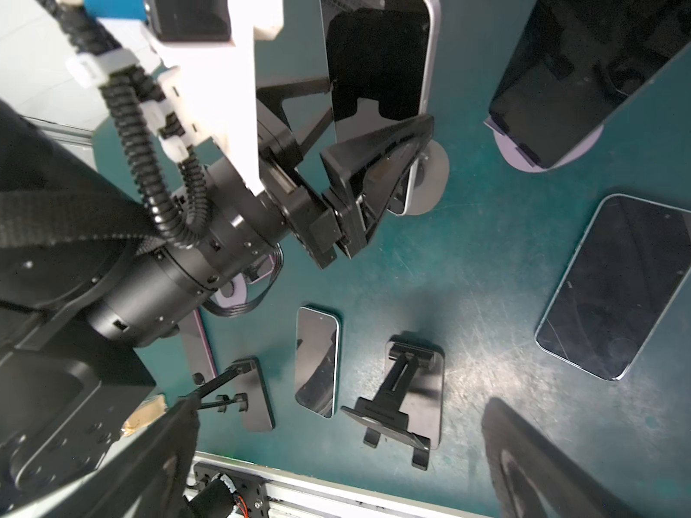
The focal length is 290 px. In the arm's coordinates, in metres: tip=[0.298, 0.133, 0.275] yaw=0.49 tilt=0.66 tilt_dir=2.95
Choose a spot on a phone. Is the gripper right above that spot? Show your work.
Phone: pixel (318, 326)
Where the gripper would land: (462, 286)
Gap right in the image ≈ -0.191 m
Gap up in the image ≈ -0.071 m
Image right, in the arm's axes = (cos(yaw), sin(yaw)) = (cos(0.49), sin(0.49)) = (0.882, 0.471)
Image up, in the arm's axes = (-sin(yaw), cos(yaw)) = (-0.471, 0.882)
Move = gap right * image right + gap up * image up = -0.191 * (0.882, 0.471) + (-0.071) * (-0.471, 0.882) = (-0.135, -0.153) m
Target = tip + move = (0.298, 0.133) + (-0.135, -0.153) = (0.163, -0.020) m
Length of the move = sqrt((-0.135)^2 + (-0.153)^2) = 0.204 m
Lined up (within 0.02 m)? 0.204 >= 0.02, so no
